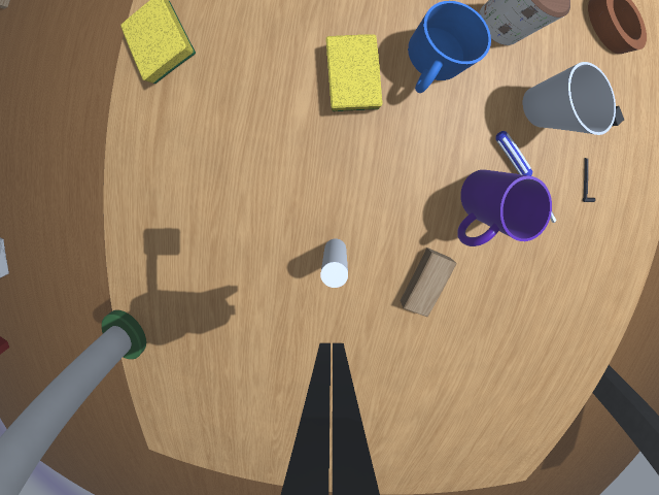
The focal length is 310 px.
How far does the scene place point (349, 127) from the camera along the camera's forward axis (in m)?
0.347

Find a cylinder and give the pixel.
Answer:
(335, 264)

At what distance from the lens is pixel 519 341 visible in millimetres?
426

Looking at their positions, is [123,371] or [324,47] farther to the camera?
[123,371]

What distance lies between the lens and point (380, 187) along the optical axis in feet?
1.201

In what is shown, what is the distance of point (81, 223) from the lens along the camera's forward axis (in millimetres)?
1264

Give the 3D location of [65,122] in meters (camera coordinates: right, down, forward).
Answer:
(-1.385, -0.656, 1.110)

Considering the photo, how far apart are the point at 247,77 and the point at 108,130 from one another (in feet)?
0.740

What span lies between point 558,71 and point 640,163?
24.2 centimetres

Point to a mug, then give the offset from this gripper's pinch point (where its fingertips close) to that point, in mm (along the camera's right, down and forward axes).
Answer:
[518,205], offset (227, -103, 164)

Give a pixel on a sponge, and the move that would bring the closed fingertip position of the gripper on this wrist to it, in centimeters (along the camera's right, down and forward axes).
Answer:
(353, 72), offset (2.5, -24.4, 14.2)

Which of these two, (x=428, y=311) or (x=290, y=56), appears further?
(x=428, y=311)

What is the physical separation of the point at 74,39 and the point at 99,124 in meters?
0.586

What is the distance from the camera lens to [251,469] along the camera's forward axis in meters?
0.537

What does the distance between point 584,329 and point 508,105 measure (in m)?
0.420

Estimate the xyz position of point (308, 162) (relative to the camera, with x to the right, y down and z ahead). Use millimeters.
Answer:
(-25, -102, 360)

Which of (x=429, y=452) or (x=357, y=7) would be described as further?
(x=429, y=452)

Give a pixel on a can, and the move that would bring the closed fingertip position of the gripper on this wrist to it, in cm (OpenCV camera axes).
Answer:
(520, 18), offset (20.6, -30.1, 6.5)

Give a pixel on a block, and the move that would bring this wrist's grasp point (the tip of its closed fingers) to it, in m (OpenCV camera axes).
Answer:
[427, 282], offset (0.121, -0.010, 0.212)

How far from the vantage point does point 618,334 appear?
424 mm

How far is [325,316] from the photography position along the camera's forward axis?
41.7 cm

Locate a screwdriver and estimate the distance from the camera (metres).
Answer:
(515,157), 0.330 metres

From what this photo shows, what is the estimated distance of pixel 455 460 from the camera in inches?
20.32
